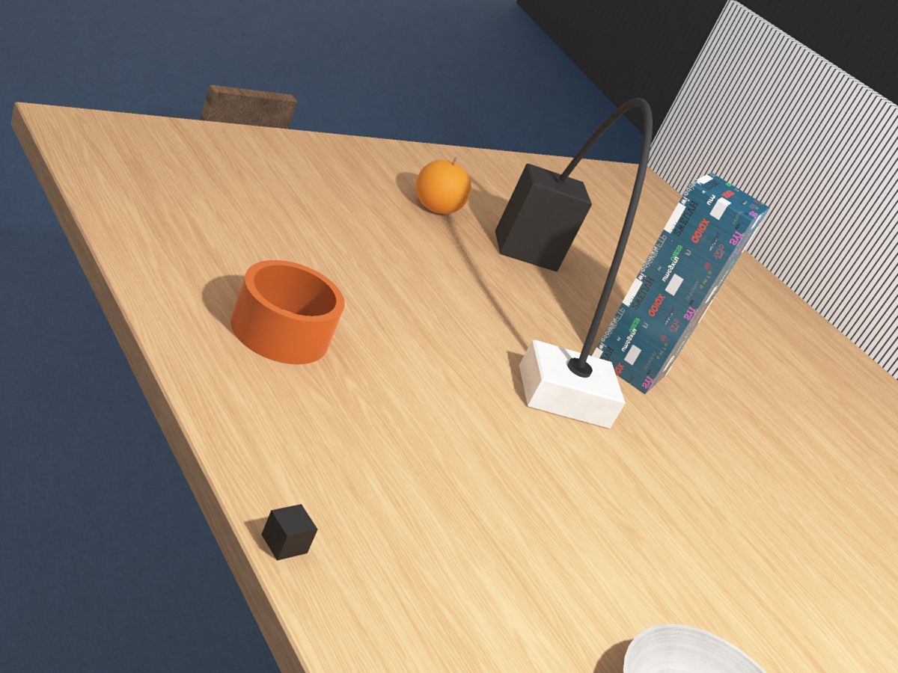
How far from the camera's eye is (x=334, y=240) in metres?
1.128

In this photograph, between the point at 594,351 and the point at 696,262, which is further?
the point at 594,351

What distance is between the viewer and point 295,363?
36.28 inches

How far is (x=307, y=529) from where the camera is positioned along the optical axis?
730 millimetres

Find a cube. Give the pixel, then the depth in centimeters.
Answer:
(289, 532), 72.1 centimeters

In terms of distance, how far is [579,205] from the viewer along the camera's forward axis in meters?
1.221

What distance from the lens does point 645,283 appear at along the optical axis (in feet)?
3.530

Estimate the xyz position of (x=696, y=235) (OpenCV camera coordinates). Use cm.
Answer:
(24.5, -10.0, 103.3)

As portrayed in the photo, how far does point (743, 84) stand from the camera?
5.171 feet

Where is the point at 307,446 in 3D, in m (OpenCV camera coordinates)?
(-0.114, 0.088, 0.840)

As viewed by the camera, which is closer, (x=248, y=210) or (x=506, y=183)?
(x=248, y=210)

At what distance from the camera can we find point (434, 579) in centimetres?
77.3

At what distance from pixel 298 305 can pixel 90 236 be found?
0.199m

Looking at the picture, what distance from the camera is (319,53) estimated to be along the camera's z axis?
4.091m

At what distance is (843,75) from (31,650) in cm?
144.9

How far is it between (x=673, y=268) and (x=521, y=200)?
0.240 meters

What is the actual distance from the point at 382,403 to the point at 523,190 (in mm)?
410

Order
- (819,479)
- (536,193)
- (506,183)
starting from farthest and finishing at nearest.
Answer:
(506,183)
(536,193)
(819,479)
